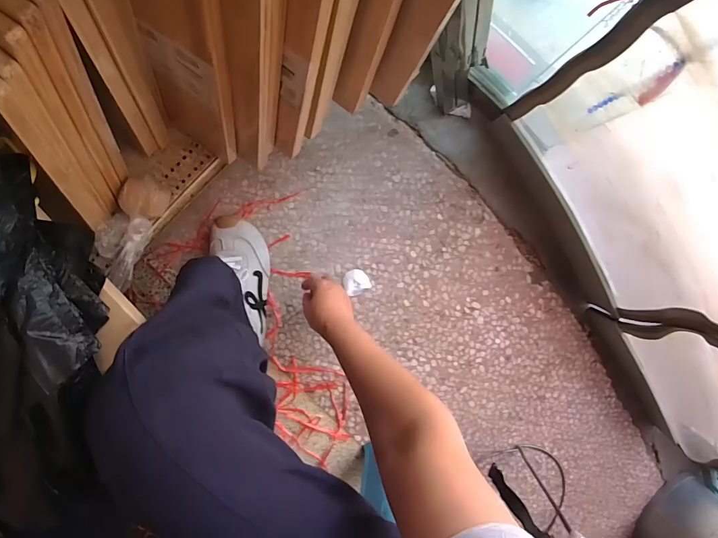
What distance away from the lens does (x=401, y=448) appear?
352 millimetres

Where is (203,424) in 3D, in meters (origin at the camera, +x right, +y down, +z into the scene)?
(-0.109, 0.113, 0.269)

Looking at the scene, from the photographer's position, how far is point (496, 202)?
0.735m

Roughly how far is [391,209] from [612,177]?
38.8 centimetres

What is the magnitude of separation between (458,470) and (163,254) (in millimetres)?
638

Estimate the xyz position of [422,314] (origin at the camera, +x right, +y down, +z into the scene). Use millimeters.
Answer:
(115, 78, 740)

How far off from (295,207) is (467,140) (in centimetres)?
34.2

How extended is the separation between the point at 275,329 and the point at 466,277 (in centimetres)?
35.6

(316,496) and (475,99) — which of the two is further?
(475,99)

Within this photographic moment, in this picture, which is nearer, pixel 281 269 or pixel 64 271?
pixel 64 271

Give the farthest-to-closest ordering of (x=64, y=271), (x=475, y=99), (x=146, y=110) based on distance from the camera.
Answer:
1. (x=475, y=99)
2. (x=146, y=110)
3. (x=64, y=271)

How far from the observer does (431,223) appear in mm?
730

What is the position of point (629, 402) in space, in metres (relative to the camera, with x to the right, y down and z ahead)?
(0.637, 0.263, 0.759)

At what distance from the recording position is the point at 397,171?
0.724 metres

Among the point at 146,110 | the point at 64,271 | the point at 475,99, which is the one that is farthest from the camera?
the point at 475,99

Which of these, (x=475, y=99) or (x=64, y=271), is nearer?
(x=64, y=271)

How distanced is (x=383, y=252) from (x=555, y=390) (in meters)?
0.456

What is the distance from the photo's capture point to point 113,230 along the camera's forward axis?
50.5 centimetres

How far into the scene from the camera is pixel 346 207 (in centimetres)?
72.2

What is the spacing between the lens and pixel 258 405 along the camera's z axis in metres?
0.348

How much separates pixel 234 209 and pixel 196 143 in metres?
0.189

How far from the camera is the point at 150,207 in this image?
1.605 ft

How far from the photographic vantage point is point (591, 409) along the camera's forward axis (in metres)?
0.768
